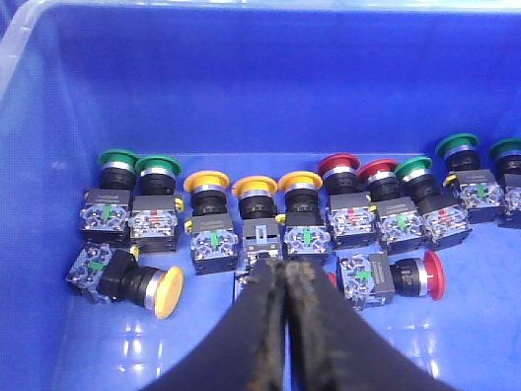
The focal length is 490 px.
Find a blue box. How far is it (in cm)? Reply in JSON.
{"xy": [266, 84], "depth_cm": 38.2}
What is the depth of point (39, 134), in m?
0.31
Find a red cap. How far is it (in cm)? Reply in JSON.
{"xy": [433, 266], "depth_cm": 36.8}
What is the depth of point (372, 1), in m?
0.34
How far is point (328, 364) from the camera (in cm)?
7.0
